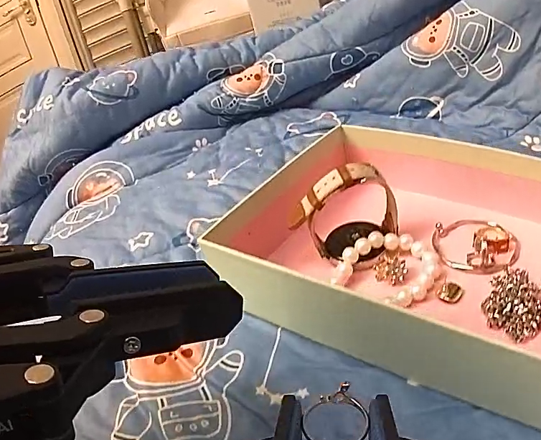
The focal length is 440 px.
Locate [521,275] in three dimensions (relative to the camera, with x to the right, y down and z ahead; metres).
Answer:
(0.140, 0.028, 0.218)

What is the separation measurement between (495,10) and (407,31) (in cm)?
11.4

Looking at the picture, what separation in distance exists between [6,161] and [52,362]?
0.475 meters

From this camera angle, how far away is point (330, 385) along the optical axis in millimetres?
195

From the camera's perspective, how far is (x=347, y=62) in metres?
0.441

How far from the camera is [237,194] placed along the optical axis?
359 millimetres

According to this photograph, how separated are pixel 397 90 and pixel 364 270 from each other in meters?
0.235

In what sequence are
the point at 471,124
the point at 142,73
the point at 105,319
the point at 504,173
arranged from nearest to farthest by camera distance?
the point at 105,319
the point at 504,173
the point at 471,124
the point at 142,73

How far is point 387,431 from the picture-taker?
0.093 m

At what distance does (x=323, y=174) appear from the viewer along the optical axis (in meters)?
0.317

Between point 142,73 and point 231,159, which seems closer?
point 231,159

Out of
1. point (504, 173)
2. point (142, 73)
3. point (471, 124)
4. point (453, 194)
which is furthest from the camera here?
point (142, 73)

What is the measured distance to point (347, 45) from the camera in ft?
1.412

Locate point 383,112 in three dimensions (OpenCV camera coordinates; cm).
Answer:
(11.2, -11.3, 43.6)

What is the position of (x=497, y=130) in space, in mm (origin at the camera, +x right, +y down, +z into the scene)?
(199, -88, 355)

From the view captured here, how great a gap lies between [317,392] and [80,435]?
12.9 centimetres

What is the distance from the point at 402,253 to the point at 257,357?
0.109 m

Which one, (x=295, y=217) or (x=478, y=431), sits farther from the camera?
(x=295, y=217)

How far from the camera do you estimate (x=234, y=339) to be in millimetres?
232

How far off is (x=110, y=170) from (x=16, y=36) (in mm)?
1985

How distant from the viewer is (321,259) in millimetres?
275

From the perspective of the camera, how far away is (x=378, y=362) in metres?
0.195

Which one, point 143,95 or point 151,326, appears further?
point 143,95
